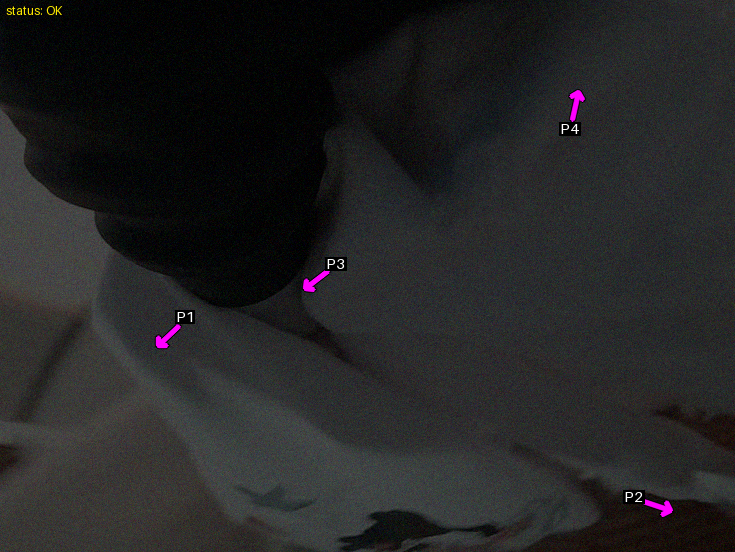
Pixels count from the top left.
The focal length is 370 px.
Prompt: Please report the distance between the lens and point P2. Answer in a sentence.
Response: The camera's distance to point P2 comes out to 194 millimetres.

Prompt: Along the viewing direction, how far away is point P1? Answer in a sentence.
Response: Seen from the camera, point P1 lies at a depth of 75 millimetres.

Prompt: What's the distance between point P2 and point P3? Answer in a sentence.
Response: Measured in 3D, the distance from point P2 to point P3 is 238 millimetres.

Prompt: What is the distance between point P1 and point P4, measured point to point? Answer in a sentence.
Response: distance from point P1 to point P4 is roughly 94 millimetres

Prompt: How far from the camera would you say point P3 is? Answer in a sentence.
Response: The camera sees point P3 at a depth of 77 millimetres.

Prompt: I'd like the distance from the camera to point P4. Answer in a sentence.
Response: Along the camera's viewing axis, point P4 is 71 millimetres out.

